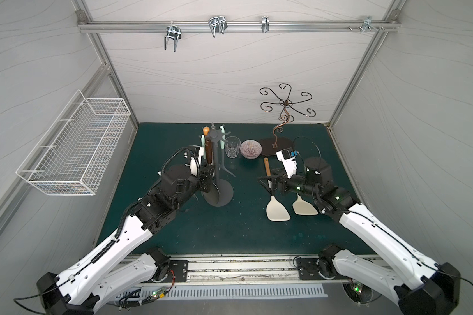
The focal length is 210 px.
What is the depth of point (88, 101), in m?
0.777
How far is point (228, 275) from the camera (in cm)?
74.1
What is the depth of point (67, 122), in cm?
68.8
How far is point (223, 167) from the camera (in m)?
0.830
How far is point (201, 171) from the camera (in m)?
0.627
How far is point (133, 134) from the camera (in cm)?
123.0
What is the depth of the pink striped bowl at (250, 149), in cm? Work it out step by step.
Endpoints: (243, 142), (258, 156)
Actual size ≈ 10.9 cm
Size in the image = √((258 - 243)² + (156 - 142)²) = 21 px
Depth = focal length × actual size / size in the image = 210 × 10.9 / 21 = 109.0 cm
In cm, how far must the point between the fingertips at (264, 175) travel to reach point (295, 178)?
12.2
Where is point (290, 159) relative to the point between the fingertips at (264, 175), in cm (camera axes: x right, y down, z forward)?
6.6, -6.3, -9.2
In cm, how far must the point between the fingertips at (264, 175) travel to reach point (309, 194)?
17.3
